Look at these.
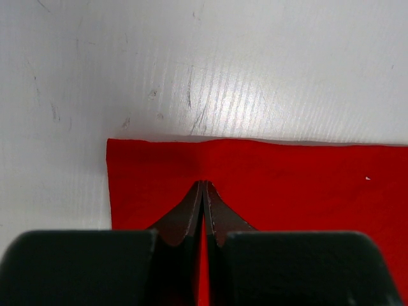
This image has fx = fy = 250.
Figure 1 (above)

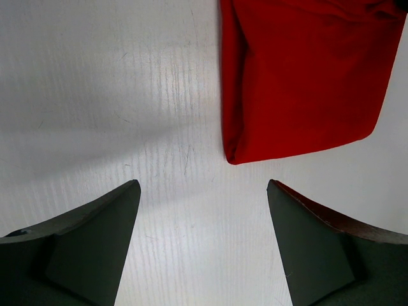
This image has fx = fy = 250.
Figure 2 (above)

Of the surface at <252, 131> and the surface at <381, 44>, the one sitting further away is the surface at <381, 44>.
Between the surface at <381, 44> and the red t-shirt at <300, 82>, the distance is 0.089 m.
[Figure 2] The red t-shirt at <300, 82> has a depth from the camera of 0.193 m.
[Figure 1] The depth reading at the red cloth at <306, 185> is 0.183 m.
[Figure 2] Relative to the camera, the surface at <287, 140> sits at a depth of 0.206 m.
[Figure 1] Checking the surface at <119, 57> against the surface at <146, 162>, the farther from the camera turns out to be the surface at <146, 162>.
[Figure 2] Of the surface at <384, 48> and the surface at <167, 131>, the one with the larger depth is the surface at <384, 48>.
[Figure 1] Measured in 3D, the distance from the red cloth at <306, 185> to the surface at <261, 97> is 0.077 m.
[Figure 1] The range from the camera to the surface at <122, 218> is 0.163 m.
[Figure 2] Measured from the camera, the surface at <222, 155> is 0.206 m away.
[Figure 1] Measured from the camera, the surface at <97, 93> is 0.131 m away.
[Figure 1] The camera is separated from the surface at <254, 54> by 0.139 m.
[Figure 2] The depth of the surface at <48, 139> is 0.152 m.
